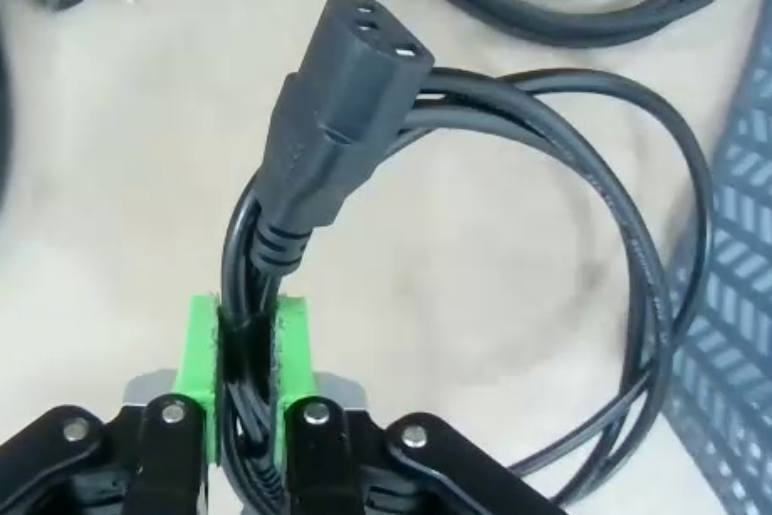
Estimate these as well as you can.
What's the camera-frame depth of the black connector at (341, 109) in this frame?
The camera is 9.8 centimeters from the black connector at (341, 109).

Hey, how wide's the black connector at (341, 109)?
Just about 2.1 centimeters.

